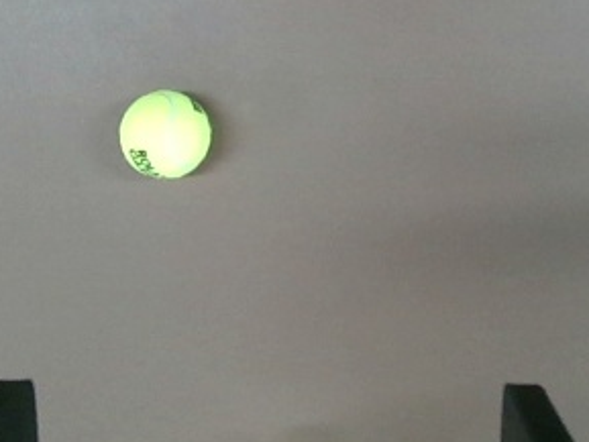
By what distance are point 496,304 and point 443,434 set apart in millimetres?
122

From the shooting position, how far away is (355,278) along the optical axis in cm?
66.4

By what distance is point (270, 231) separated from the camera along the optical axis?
2.156 ft

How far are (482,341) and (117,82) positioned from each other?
14.57 inches

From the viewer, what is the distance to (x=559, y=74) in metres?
0.625

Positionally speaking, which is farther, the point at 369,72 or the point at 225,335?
the point at 225,335

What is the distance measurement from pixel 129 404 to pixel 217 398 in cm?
7.4

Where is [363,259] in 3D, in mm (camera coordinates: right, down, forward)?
(58, 31, 661)

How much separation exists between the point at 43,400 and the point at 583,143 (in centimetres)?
50.0

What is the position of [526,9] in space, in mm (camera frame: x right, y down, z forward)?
(187, -170, 615)

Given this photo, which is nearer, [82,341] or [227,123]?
[227,123]

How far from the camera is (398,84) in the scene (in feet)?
2.065

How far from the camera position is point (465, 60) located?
62.4 centimetres

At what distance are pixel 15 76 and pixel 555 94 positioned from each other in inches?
17.23

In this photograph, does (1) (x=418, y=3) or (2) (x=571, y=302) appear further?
(2) (x=571, y=302)

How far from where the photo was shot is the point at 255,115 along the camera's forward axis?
637 millimetres

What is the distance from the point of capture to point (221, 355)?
681 millimetres

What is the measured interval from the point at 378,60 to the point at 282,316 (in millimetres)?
227

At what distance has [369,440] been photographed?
27.36 inches

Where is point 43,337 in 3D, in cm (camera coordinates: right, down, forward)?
(-20.9, 9.5, 68.0)

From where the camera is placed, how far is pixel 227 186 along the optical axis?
650 mm
